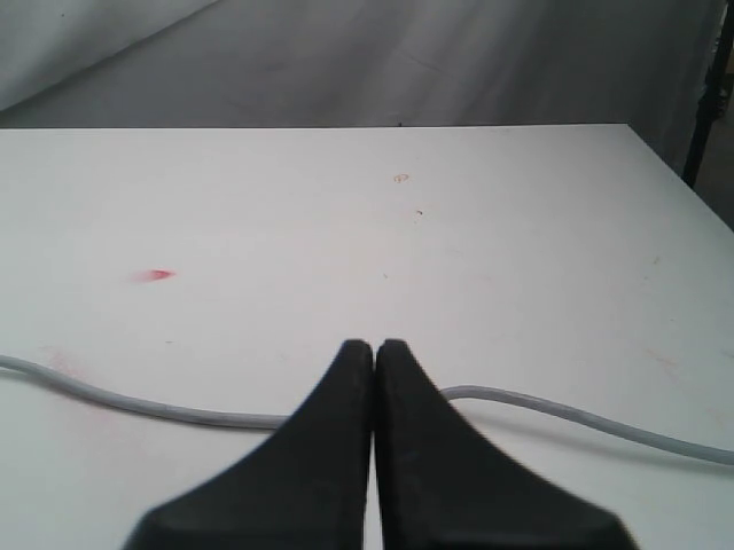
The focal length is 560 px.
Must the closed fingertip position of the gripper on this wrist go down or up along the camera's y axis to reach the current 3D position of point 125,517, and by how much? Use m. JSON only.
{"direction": "down", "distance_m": 0.096}

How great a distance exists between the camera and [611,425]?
1.046 ft

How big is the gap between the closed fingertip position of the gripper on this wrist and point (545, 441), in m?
0.228

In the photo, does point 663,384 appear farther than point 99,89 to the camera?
No

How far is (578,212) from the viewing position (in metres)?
0.506

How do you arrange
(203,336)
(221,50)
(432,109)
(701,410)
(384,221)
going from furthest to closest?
(432,109) > (221,50) > (384,221) > (203,336) > (701,410)

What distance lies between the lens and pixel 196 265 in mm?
445

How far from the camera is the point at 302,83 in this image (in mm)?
908

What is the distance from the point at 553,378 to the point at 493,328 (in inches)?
2.07

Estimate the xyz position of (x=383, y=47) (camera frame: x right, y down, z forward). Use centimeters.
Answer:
(2.8, -31.7, 88.4)

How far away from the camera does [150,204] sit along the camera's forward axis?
1.706ft

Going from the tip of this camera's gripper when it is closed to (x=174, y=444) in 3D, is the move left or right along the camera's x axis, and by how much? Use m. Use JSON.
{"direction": "left", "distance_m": 0.106}

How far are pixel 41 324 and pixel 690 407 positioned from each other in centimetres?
41.4

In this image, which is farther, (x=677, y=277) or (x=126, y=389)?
(x=677, y=277)

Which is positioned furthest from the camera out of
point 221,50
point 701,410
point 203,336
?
point 221,50

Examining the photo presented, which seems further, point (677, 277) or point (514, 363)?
point (677, 277)

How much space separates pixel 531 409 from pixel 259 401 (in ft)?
0.522

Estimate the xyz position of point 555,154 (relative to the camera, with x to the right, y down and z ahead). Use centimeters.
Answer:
(20.1, -10.3, 60.3)

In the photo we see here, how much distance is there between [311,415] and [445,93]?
0.900 m

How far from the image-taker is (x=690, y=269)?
1.431ft

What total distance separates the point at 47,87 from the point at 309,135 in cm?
50.4

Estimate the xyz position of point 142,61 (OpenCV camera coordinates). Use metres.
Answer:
(-0.341, -0.291, 0.872)

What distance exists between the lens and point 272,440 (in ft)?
0.251

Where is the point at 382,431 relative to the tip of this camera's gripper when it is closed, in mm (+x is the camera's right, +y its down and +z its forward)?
(1, -3, -23)

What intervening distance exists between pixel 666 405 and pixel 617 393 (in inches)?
1.05

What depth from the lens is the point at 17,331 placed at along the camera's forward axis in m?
0.382

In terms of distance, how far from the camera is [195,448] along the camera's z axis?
1.016 feet
